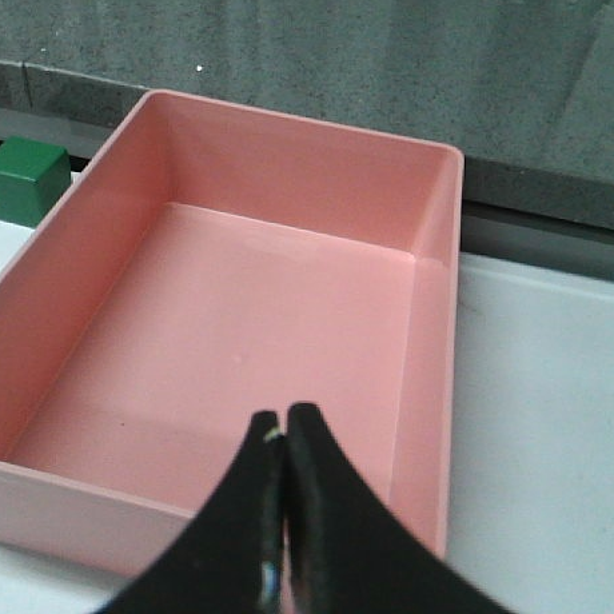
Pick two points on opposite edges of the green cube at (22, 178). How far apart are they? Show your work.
True span ≈ 6.6 cm
Endpoints: (13, 221), (31, 141)
Span in the image = √((31 - 13)² + (221 - 141)²) = 82 px
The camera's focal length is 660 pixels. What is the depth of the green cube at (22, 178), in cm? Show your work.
Depth = focal length · true span / span in the image = 660 · 6.6 / 82 = 53.1 cm
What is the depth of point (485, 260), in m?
0.554
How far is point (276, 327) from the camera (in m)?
0.468
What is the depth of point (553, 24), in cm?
70.1
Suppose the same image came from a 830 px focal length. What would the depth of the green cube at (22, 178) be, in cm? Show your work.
Depth = focal length · true span / span in the image = 830 · 6.6 / 82 = 66.8 cm
